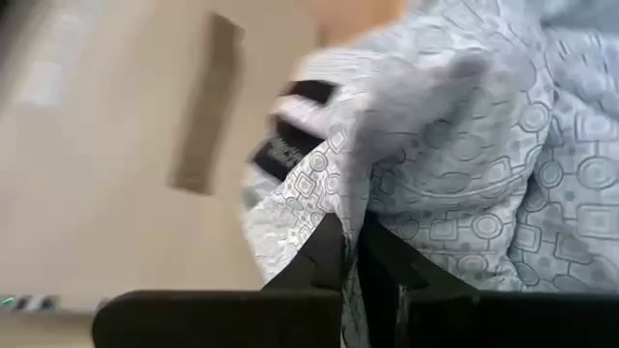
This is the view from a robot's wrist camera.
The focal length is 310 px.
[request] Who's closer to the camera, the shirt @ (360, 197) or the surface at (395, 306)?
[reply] the surface at (395, 306)
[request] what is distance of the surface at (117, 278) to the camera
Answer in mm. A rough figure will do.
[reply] about 156 millimetres
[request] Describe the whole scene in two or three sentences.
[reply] A black gripper at the bottom of the view is at a piece of pale grey fabric printed with dark outlined circles and rounded squares, which fills much of the right side. Black and white patches, perhaps a label, show at the fabric's left edge. The background is a blurry beige surface with a brown strip on it.
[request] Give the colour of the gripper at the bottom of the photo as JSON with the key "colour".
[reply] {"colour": "black"}
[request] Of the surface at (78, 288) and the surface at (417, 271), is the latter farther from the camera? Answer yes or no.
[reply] no
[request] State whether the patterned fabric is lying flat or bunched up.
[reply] Bunched up
